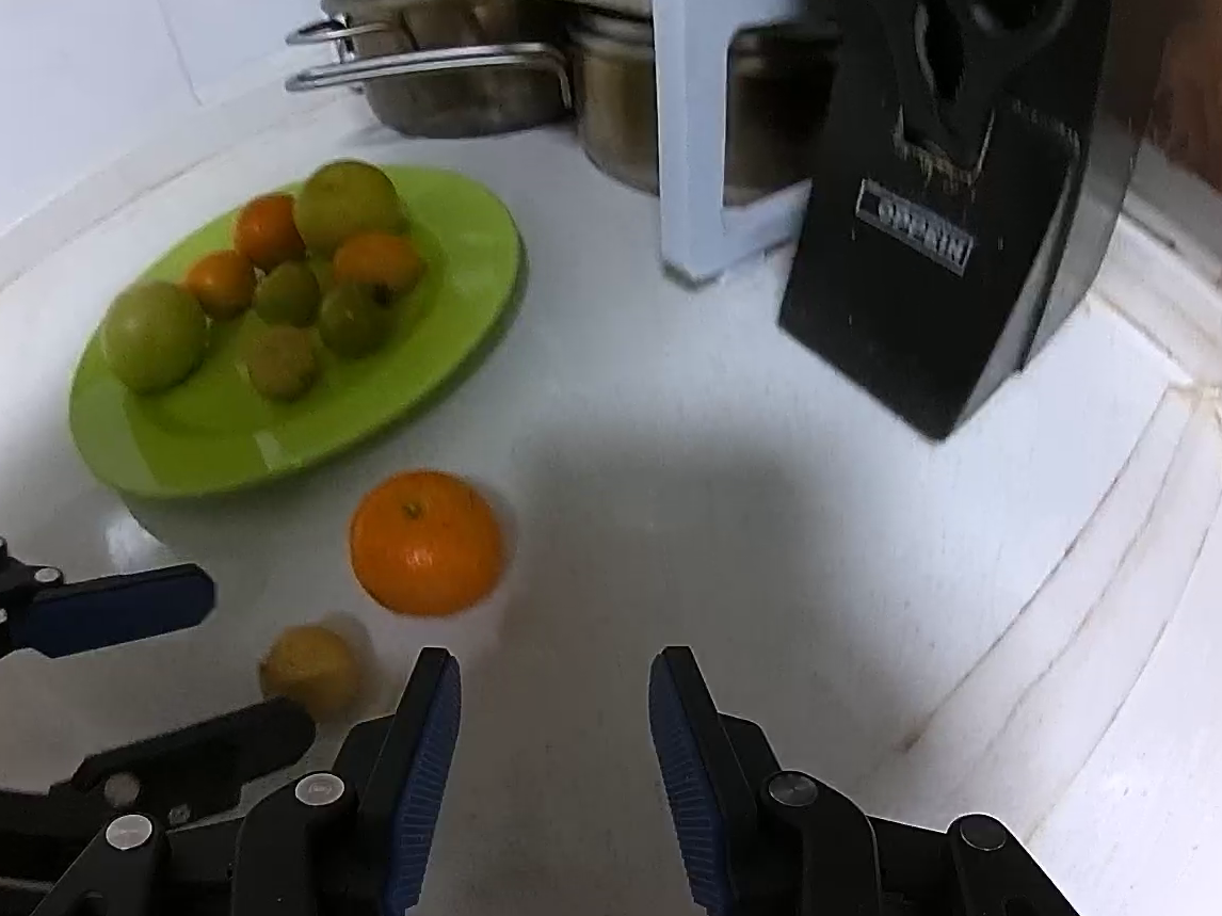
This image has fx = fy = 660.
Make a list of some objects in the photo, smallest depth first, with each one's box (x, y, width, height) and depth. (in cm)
1. green lime: [246, 325, 73, 76], 22.7 cm
2. green lime: [100, 280, 108, 113], 23.2 cm
3. green plate: [69, 166, 451, 332], 23.2 cm
4. stainless steel pot: [572, 12, 262, 193], 23.4 cm
5. green lime: [318, 284, 73, 74], 23.4 cm
6. green lime: [253, 261, 68, 66], 25.1 cm
7. green lime: [294, 160, 112, 98], 25.6 cm

